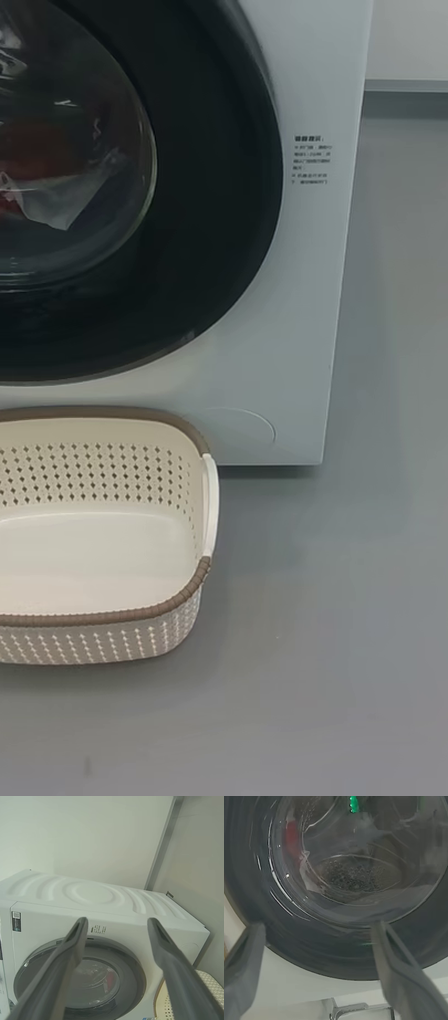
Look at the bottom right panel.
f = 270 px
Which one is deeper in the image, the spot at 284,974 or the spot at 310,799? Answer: The spot at 284,974.
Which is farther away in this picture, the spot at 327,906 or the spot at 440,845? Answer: The spot at 327,906.
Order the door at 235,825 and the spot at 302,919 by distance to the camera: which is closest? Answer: The door at 235,825.
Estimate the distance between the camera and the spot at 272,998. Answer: 595 millimetres.
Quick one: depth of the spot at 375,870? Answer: 514 millimetres.
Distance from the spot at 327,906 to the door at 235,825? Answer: 217 millimetres.
